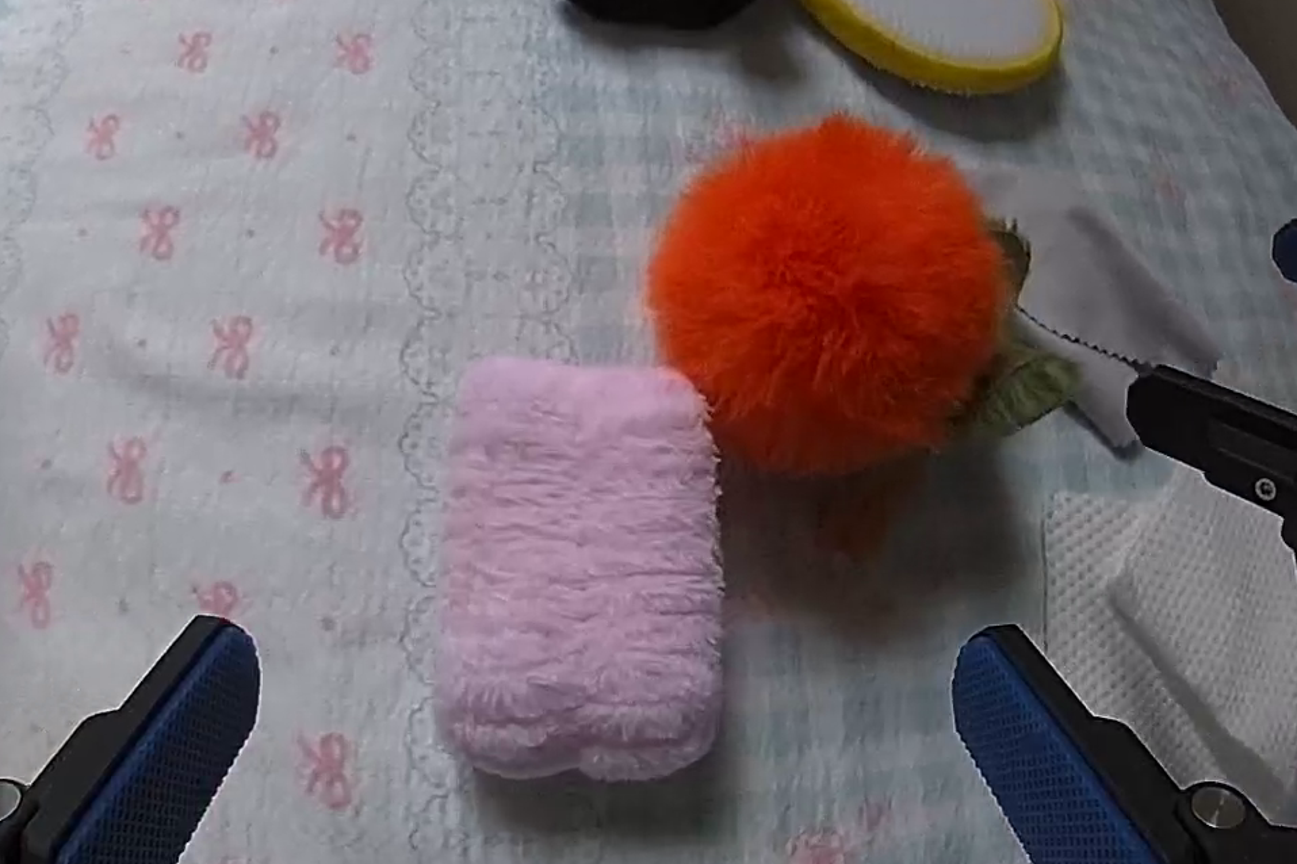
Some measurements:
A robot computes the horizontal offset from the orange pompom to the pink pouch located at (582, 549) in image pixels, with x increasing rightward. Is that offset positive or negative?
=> negative
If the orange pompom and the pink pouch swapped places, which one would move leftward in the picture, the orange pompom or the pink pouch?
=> the orange pompom
